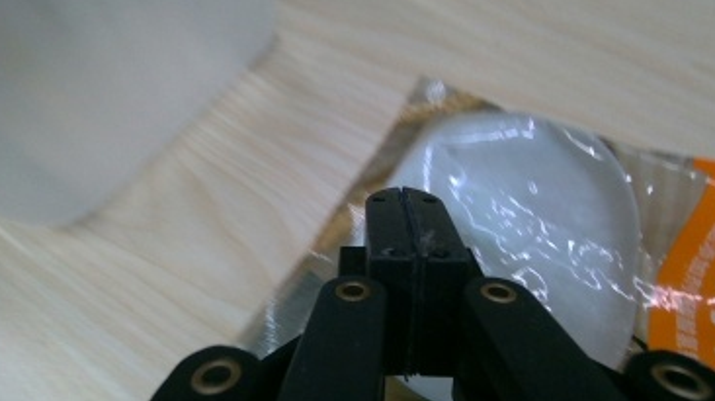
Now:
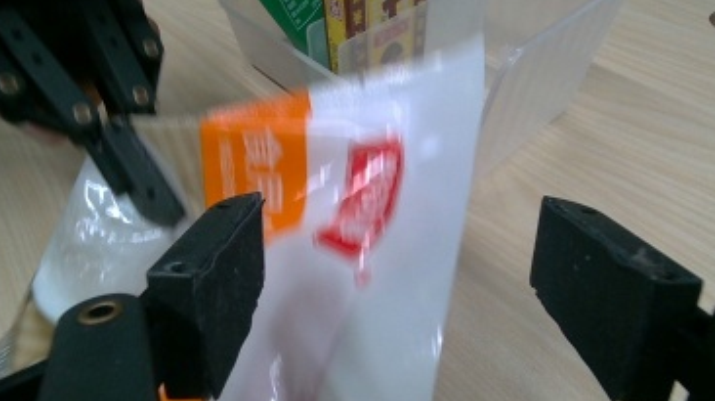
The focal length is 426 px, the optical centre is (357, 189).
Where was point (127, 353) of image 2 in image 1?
on the gripper
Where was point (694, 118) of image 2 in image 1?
[444, 38]
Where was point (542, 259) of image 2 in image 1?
on the gripper
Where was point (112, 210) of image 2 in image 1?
moved
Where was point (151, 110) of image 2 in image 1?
moved
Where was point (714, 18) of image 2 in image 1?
out of view
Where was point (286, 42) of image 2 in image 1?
out of view
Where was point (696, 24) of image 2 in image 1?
out of view
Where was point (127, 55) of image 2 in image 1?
moved
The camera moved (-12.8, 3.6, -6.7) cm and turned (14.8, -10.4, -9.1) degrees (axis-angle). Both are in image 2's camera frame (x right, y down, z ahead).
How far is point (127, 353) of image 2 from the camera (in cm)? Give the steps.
In image 1: it moves with the camera, so can't triangulate
Estimated depth ~ 5.4 cm
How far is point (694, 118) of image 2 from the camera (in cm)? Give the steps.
In image 1: (444, 38)
Lens distortion: small
Corrected for the turn = (444, 38) rotated by (-14.8, 10.4, 9.1) degrees = (536, 170)
Shift in x = 536 - 694 = -158 px
Pixels from centre = 536 - 357 = 179 px
Depth = (focal length * move right - pixels from centre * move ahead) / shift = (426 * (-12.8) - 179 * (-6.7)) / (-158) = (-5452.8 - (-1199.3)) / (-158) = -4253.5 / (-158) = 26.9 cm
